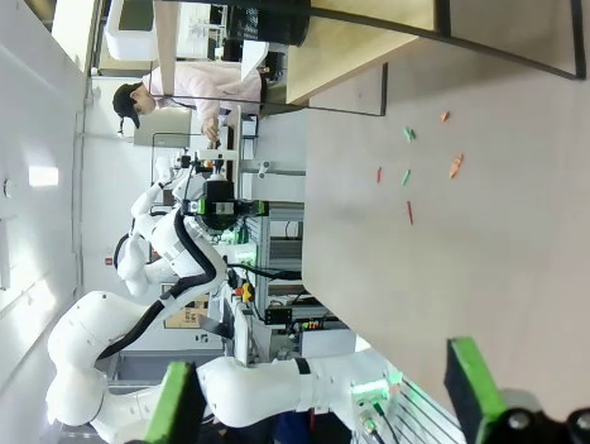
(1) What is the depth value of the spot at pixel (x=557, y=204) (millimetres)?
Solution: 422 mm
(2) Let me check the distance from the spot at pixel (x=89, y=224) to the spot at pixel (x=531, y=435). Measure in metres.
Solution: 5.991 m
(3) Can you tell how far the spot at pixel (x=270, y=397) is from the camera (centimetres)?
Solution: 85.5 cm
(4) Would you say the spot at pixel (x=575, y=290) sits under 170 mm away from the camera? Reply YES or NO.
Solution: NO
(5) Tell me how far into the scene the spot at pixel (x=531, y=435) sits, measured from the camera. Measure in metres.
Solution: 0.086 m
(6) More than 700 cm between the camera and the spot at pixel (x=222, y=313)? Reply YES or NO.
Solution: NO
